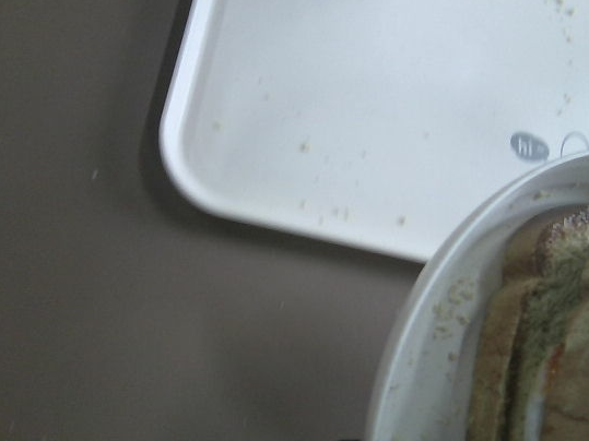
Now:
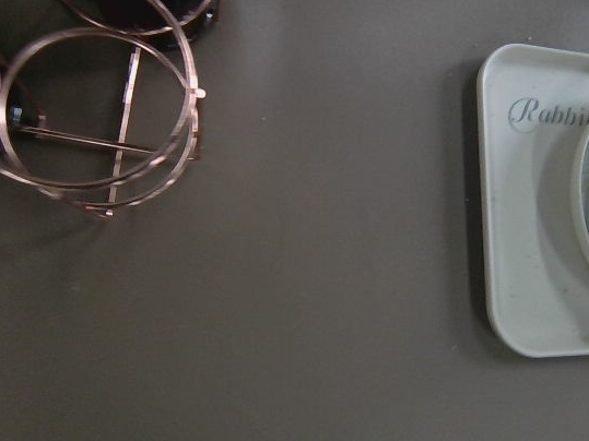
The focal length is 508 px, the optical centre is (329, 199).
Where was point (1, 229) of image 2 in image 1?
out of view
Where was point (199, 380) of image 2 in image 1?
out of view
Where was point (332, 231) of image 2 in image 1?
out of view
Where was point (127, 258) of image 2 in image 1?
out of view
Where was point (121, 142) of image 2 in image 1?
out of view
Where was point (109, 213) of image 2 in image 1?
out of view
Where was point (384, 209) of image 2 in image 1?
out of view
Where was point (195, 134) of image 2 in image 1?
out of view
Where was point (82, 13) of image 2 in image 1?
out of view
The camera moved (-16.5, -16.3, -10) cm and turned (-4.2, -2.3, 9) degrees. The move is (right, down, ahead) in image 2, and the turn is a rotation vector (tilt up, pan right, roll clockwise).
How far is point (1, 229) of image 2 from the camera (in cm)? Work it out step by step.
Match in image 1: out of view, so can't triangulate
Estimated depth ~ 27.1 cm
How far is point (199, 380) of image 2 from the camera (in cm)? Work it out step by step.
Match in image 1: out of view, so can't triangulate
Estimated depth ~ 29.0 cm
